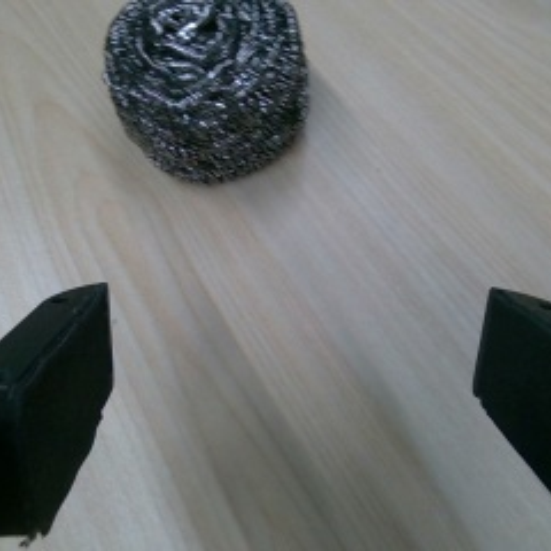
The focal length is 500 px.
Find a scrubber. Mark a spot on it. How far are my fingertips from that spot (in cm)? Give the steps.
Where the fingertips would meet: at (284, 304), depth ≈ 11.2 cm
Scrubber: at (207, 88), depth ≈ 12.8 cm
Ahead = object depth - fingertip depth = 12.8 - 11.2 = 1.6 cm
Right of the fingertips ≈ -1.8 cm
Down from the fingertips ≈ -5.4 cm
Straight-line distance = √(ahead² + right² + down²) = √(1.6² + (-1.8)² + (-5.4)²) = 5.9 cm
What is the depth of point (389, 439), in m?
0.129
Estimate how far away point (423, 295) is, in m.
0.141
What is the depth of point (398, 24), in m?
0.178
